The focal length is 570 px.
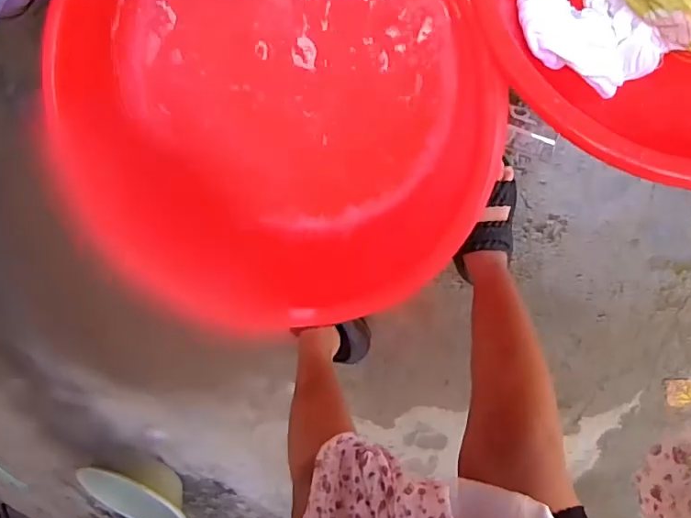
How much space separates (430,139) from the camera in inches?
33.28

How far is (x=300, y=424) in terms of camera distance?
2.841 feet

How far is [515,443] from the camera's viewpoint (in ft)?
1.818

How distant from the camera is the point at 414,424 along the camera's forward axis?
4.513 feet

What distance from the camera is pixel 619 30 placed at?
23.76 inches

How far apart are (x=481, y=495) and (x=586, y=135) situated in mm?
375

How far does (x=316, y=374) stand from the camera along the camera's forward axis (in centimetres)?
94.1

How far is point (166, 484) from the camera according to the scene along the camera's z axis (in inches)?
63.65

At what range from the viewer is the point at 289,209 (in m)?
0.978

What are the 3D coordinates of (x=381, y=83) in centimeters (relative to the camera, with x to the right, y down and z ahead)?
(5.0, -25.4, 79.5)

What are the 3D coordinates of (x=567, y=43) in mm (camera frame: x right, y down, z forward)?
(267, -260, 614)

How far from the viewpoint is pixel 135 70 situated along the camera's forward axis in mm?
850

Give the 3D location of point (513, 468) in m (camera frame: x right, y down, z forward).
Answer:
(0.160, 0.217, 0.530)
